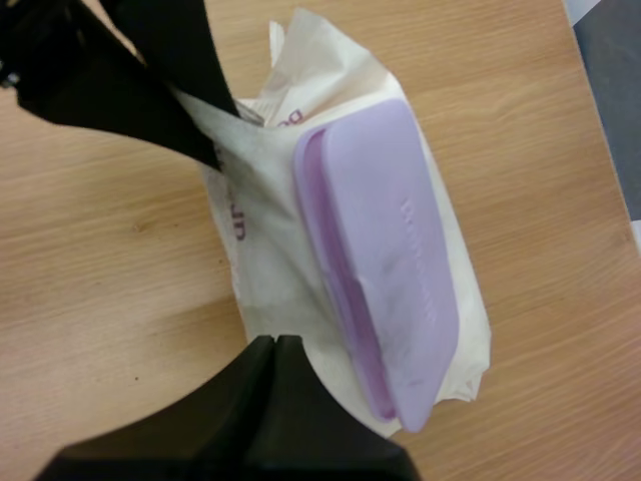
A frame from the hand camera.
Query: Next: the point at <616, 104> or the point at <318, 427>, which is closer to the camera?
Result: the point at <318, 427>
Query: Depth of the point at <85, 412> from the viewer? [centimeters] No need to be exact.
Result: 18cm
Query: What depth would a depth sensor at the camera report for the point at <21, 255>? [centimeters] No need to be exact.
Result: 18cm
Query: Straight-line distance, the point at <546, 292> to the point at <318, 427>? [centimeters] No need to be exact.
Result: 26cm
